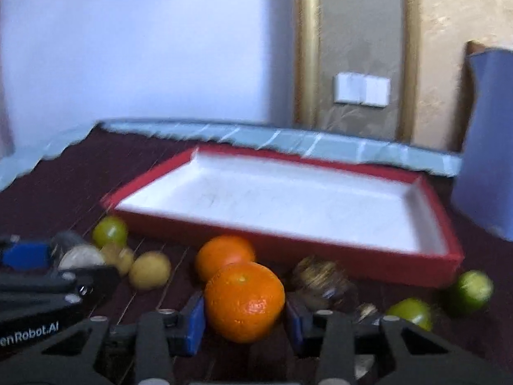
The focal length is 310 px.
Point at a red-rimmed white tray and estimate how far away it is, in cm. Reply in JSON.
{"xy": [378, 221], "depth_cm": 30.8}
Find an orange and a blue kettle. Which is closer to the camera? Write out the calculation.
Orange: at (243, 297), depth ≈ 12.6 cm
Blue kettle: at (507, 185), depth ≈ 26.2 cm
Comparison: 12.6 < 26.2
Closer: orange
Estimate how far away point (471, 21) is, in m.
0.691
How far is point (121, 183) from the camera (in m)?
0.415
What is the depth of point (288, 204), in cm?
34.3
